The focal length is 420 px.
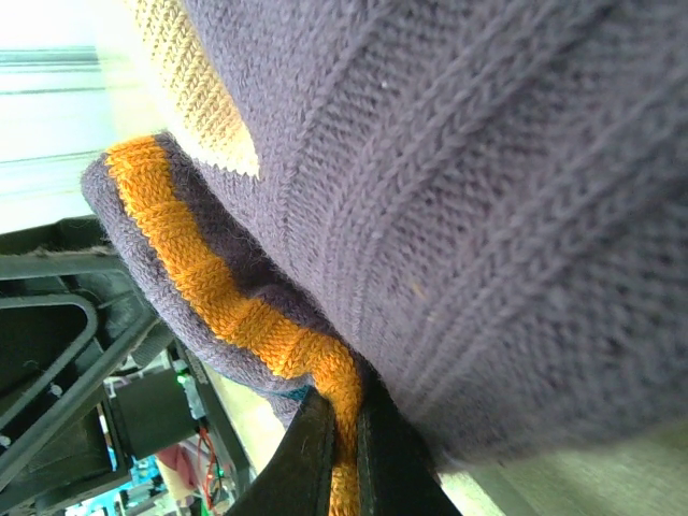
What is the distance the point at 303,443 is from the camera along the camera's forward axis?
0.064m

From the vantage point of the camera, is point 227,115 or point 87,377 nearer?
point 227,115

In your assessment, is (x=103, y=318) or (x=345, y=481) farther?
(x=103, y=318)

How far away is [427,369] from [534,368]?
1.6cm

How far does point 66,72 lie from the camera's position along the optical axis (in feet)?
1.517

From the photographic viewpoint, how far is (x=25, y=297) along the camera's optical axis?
12.0 cm

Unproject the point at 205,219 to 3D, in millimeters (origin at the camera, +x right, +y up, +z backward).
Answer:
(-27, 7, -84)

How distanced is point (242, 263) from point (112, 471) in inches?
13.04

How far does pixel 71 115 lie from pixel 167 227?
51.8 centimetres

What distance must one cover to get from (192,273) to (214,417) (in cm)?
27.9

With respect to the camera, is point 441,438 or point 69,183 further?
point 69,183

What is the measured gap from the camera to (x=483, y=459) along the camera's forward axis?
0.216ft

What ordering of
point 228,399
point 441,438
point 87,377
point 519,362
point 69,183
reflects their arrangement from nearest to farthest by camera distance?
1. point 519,362
2. point 441,438
3. point 87,377
4. point 228,399
5. point 69,183

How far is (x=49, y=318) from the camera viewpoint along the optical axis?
131mm

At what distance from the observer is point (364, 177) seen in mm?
53

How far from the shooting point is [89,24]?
1.475 ft

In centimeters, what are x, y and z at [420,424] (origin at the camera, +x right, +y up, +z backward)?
(1.3, -2.8, -7.0)

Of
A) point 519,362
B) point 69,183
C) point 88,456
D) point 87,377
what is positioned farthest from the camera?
point 69,183

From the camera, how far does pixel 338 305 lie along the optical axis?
0.069 meters

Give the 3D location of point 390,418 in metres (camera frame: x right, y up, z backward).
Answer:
(0.008, -0.027, -0.070)

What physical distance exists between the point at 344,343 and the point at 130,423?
1.113 feet

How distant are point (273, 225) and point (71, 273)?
7.8 cm

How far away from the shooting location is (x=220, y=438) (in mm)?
311
